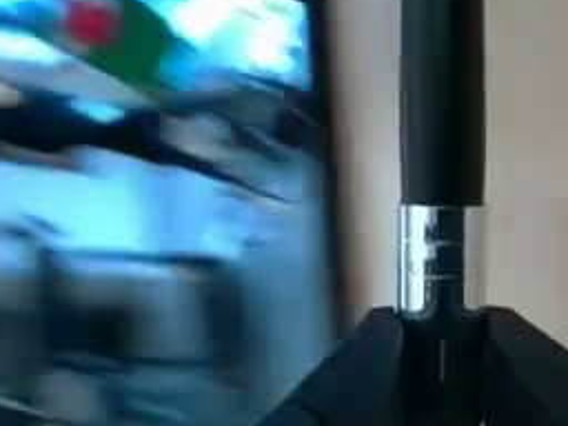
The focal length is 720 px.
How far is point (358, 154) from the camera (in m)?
0.508
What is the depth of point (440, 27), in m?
0.097
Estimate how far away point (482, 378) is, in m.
0.094
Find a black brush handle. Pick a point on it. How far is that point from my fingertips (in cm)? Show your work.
Where the fingertips would meet: at (445, 339), depth ≈ 11.0 cm
Black brush handle: at (444, 14), depth ≈ 9.7 cm
Forward = object depth − fingertip depth = 9.7 − 11.0 = -1.3 cm
Right of the fingertips ≈ -0.1 cm
Down from the fingertips ≈ -4.6 cm
Distance = √(forward² + right² + down²) = √((-1.3)² + (-0.1)² + (-4.6)²) = 4.8 cm
